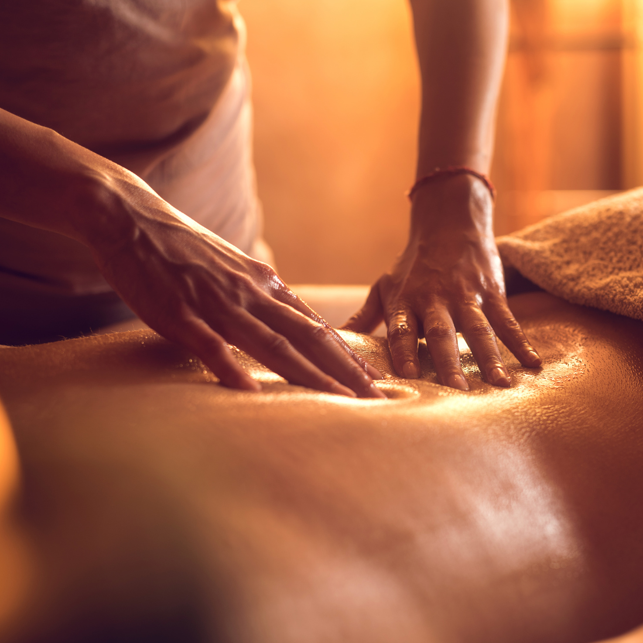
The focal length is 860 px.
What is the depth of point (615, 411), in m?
0.429
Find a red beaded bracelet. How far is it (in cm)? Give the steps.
Position in the image: (451, 173)
Edge pixels: (414, 182), (490, 179)
Apparent size = sqrt((490 - 414)**2 + (182 - 179)**2) = 76 px
Real size ~ 5.5 cm
Distance = focal length * real size / apparent size = 860 * 5.5 / 76 = 62.2 cm
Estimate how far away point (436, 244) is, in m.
0.580
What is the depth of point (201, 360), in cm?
41.4
